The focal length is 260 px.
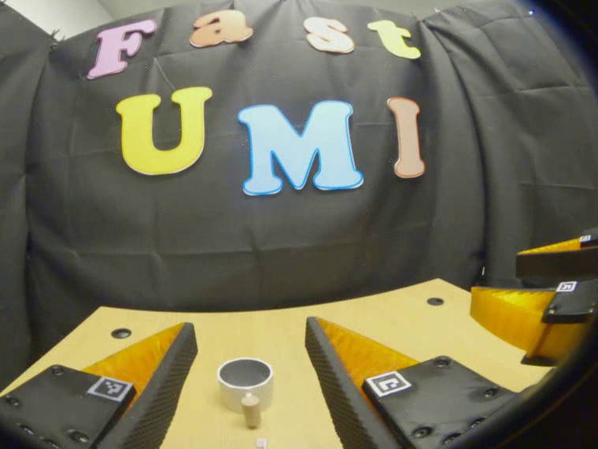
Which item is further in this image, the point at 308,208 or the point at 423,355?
the point at 308,208

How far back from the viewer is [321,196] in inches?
32.30

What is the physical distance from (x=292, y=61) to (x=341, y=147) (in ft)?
1.29

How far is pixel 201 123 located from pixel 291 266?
2.001 ft

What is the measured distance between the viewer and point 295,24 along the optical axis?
688mm

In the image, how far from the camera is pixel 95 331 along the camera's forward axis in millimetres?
483

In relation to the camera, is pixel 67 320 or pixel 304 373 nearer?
pixel 304 373

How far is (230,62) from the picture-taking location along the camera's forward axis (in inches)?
26.41

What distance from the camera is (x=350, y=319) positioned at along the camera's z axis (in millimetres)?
662

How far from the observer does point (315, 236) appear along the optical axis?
837mm

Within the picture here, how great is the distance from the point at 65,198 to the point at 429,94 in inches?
56.08

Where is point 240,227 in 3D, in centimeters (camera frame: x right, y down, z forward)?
(-18.4, 1.1, 77.8)

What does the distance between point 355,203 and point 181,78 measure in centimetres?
76.6

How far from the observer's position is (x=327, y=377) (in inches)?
3.85

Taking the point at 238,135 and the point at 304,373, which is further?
the point at 238,135

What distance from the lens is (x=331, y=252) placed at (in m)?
0.86

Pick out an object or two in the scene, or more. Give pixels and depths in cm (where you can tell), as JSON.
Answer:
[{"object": "wooden desktop", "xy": [279, 328], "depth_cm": 62.6}, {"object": "white cup", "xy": [245, 382]}]

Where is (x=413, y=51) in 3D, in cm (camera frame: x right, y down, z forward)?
(53.4, -75.4, 71.5)
